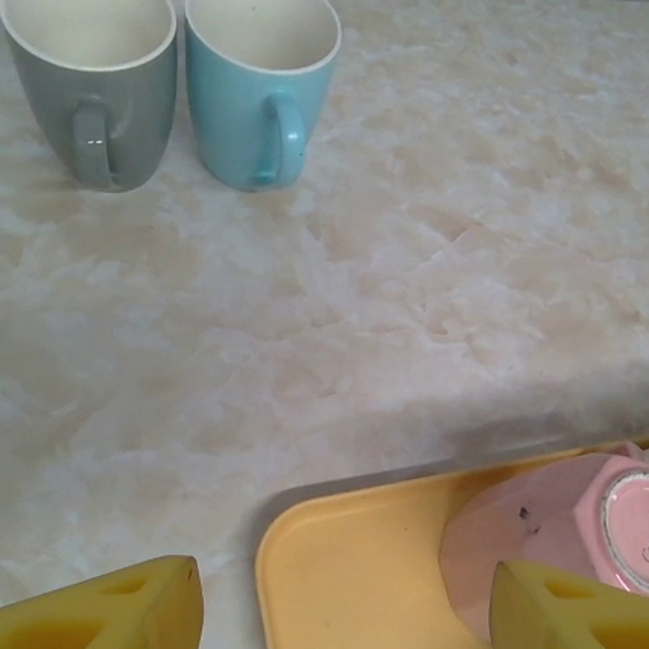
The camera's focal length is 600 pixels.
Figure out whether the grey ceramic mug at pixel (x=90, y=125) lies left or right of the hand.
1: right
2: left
2
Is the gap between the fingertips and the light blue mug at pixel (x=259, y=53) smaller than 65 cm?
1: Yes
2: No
1
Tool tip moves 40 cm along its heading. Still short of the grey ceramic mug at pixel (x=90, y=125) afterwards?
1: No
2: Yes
1
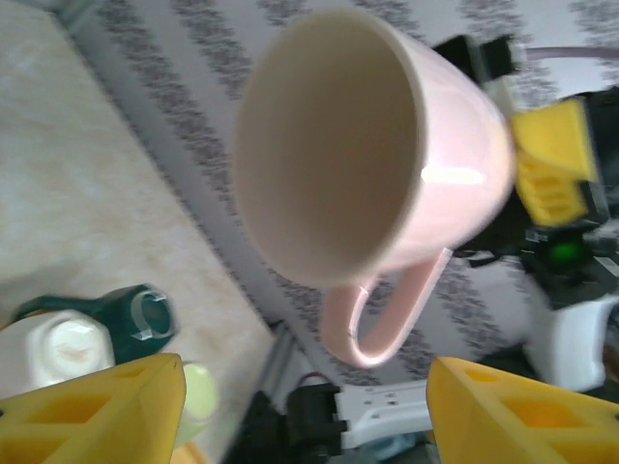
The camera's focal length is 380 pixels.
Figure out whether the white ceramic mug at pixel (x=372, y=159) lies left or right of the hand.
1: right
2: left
1
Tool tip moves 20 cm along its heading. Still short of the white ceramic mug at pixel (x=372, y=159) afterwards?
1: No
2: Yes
1
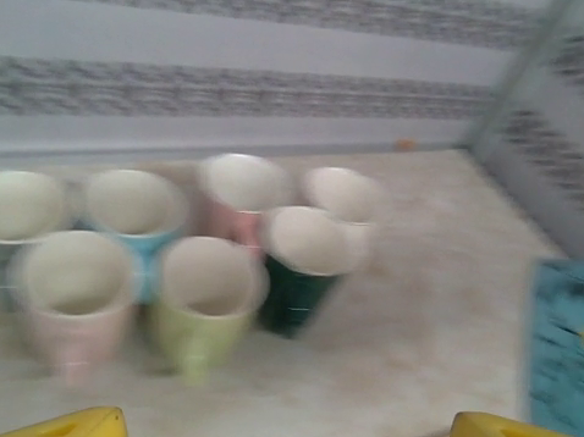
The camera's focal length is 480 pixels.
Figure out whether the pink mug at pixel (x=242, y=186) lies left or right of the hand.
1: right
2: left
2
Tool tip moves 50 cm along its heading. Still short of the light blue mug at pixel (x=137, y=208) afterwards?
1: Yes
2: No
2
